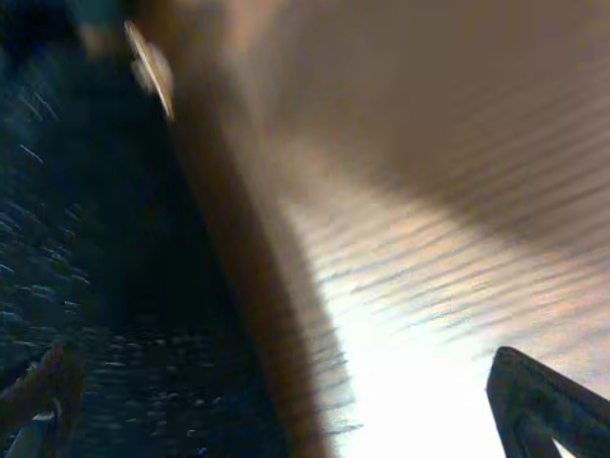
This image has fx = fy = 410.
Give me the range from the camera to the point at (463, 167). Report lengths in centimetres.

It's 13.1 cm away.

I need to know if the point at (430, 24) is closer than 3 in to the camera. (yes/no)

no

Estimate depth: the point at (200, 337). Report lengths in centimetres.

Maybe 15.6 cm.

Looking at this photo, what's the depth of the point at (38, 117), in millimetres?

Around 154 mm.

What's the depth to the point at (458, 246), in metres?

0.135 m or so.

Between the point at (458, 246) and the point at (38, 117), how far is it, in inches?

About 6.4 in apart.

